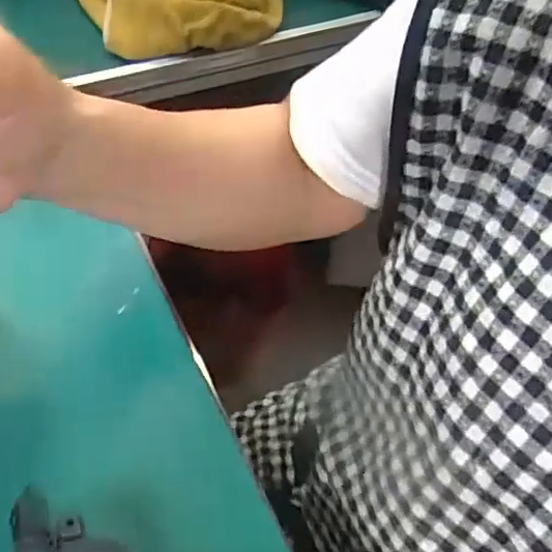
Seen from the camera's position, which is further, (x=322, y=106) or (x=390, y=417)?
(x=390, y=417)

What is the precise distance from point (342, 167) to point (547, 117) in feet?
0.315

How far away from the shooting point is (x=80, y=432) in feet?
1.032

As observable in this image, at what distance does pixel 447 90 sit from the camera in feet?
0.848

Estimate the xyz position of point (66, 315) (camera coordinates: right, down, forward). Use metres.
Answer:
(-0.120, 0.022, 0.331)

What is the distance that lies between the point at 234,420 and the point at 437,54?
37.1 cm

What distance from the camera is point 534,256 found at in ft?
0.821

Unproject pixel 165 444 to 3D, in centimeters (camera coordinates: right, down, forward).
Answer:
(-6.1, 8.8, 32.2)

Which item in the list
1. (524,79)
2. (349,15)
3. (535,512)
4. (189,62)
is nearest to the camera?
(524,79)

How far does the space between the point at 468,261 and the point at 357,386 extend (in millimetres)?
116

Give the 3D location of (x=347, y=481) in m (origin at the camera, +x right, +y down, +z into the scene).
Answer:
(0.033, 0.110, 0.361)

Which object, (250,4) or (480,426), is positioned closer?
(480,426)

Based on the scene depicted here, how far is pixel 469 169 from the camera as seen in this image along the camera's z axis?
0.864ft

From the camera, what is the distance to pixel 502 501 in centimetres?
27.7

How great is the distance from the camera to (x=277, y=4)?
51.8cm

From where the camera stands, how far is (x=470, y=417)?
27.6 centimetres

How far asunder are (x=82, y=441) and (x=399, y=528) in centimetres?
15.9

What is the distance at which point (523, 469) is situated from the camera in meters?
0.265

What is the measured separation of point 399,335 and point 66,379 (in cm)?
17.2

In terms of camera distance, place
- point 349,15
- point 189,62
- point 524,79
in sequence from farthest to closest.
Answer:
point 349,15 > point 189,62 > point 524,79

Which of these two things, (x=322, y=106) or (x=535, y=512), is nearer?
(x=535, y=512)

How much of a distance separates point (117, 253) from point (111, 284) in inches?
0.72

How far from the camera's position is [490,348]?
0.872 ft
